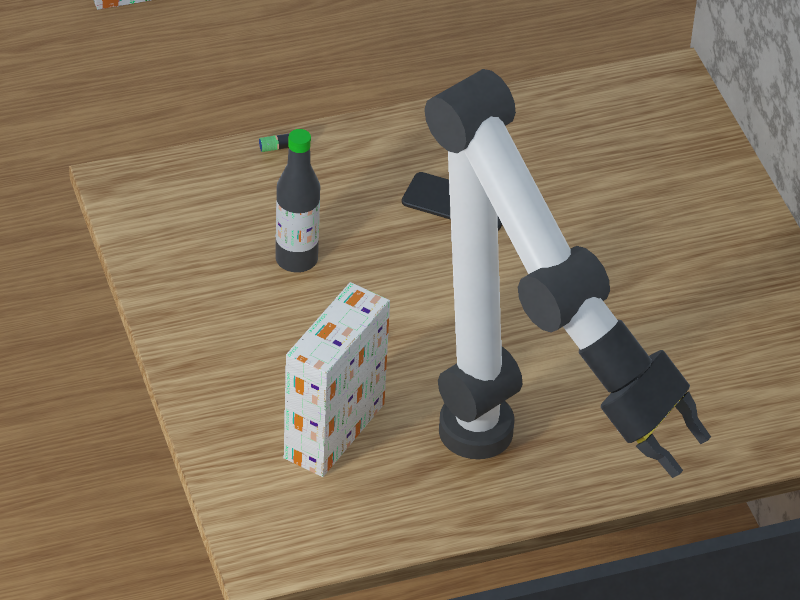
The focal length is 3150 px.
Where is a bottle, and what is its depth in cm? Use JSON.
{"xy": [298, 208], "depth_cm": 432.2}
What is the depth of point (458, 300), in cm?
402.9
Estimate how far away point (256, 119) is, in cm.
553.4
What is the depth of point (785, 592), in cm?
403.6
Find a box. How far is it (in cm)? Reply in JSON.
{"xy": [336, 379], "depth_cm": 404.2}
